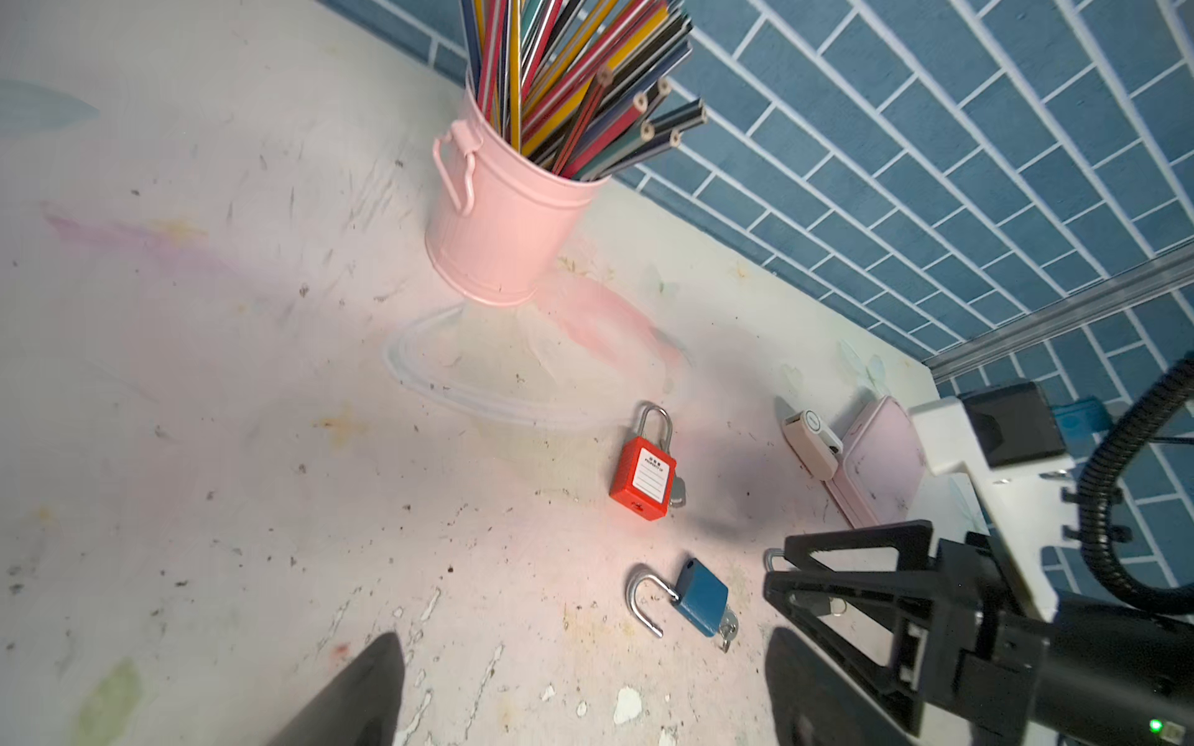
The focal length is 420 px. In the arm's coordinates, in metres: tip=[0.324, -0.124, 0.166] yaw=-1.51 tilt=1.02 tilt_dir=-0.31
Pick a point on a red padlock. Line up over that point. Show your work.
Red padlock: at (644, 477)
Where the gripper would land: (418, 639)
Offset right in the picture ≈ 0.137 m
Offset up in the picture ≈ 0.095 m
Picture right, in the arm's axes = (cos(yaw), sin(yaw)) = (cos(-1.51), sin(-1.51)) = (0.061, -0.998)
Picture up, in the arm's axes = (-sin(yaw), cos(yaw)) = (0.998, 0.061)
Move = offset right × picture right + offset up × picture up = 0.137 × (0.061, -0.998) + 0.095 × (0.998, 0.061) = (0.103, -0.131) m
New position = tip + move = (0.324, -0.124) + (0.103, -0.131) = (0.427, -0.255) m
Length of the move = √(0.103² + (-0.131)²) = 0.167 m
Lined up to begin with (within 0.02 m)? 0.167 ≥ 0.02, so no
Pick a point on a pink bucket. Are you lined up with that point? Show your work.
Pink bucket: at (499, 231)
Where the gripper would land: (418, 639)
Offset right in the picture ≈ 0.000 m
Offset up in the picture ≈ 0.211 m
Picture right, in the arm's axes = (cos(yaw), sin(yaw)) = (cos(-1.51), sin(-1.51)) = (0.061, -0.998)
Picture up, in the arm's axes = (-sin(yaw), cos(yaw)) = (0.998, 0.061)
Move = offset right × picture right + offset up × picture up = 0.000 × (0.061, -0.998) + 0.211 × (0.998, 0.061) = (0.211, 0.013) m
New position = tip + move = (0.324, -0.124) + (0.211, 0.013) = (0.535, -0.111) m
Length of the move = √(0.211² + 0.013²) = 0.211 m
Lined up (within 0.02 m)? 0.211 ≥ 0.02, so no
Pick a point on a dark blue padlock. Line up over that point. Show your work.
Dark blue padlock: at (698, 594)
Where the gripper would land: (418, 639)
Offset right in the picture ≈ 0.184 m
Offset up in the picture ≈ 0.024 m
Picture right, in the arm's axes = (cos(yaw), sin(yaw)) = (cos(-1.51), sin(-1.51)) = (0.061, -0.998)
Picture up, in the arm's axes = (-sin(yaw), cos(yaw)) = (0.998, 0.061)
Move = offset right × picture right + offset up × picture up = 0.184 × (0.061, -0.998) + 0.024 × (0.998, 0.061) = (0.035, -0.182) m
New position = tip + move = (0.324, -0.124) + (0.035, -0.182) = (0.359, -0.306) m
Length of the move = √(0.035² + (-0.182)²) = 0.185 m
Lined up to begin with (within 0.02 m)? 0.185 ≥ 0.02, so no
